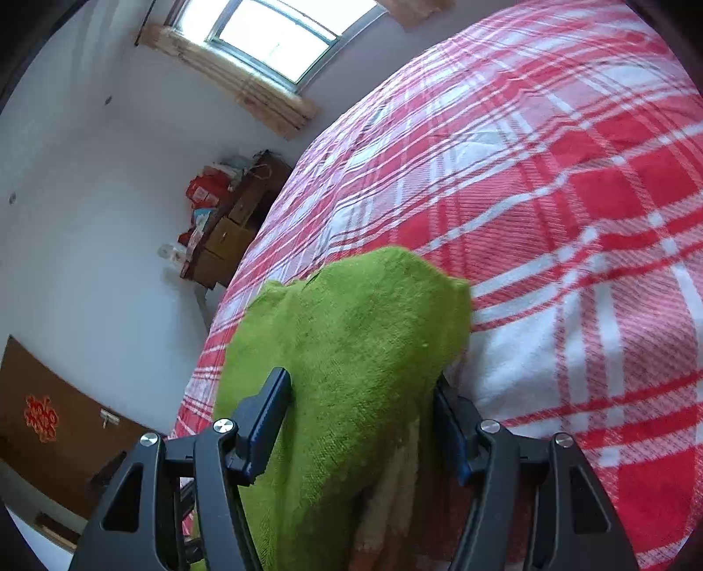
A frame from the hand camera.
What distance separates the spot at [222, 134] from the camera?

1.765 m

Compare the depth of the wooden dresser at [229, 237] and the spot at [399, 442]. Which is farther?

The wooden dresser at [229, 237]

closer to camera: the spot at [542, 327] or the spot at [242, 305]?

The spot at [542, 327]

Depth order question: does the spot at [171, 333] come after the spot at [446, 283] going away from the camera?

Yes

